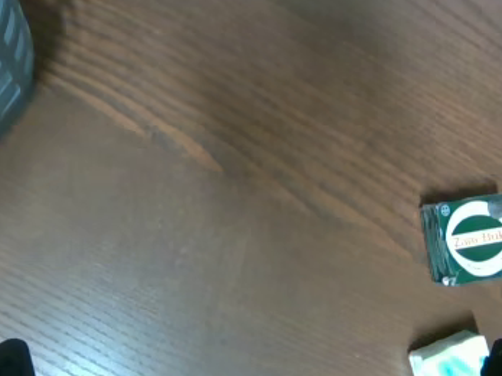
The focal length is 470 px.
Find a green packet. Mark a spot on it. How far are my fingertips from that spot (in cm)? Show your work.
Where the fingertips would meet: pixel (248, 366), depth: about 9.5 cm
Green packet: pixel (470, 236), depth: about 34.4 cm
Ahead = object depth - fingertip depth = 34.4 - 9.5 = 24.9 cm
Right of the fingertips: about 16.1 cm
Down from the fingertips: about -0.7 cm
Straight-line distance = sqrt(ahead^2 + right^2 + down^2) = sqrt(24.9^2 + 16.1^2 + (-0.7)^2) = 29.7 cm
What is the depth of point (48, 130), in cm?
33.0
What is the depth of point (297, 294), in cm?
34.6
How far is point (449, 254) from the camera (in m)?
0.341
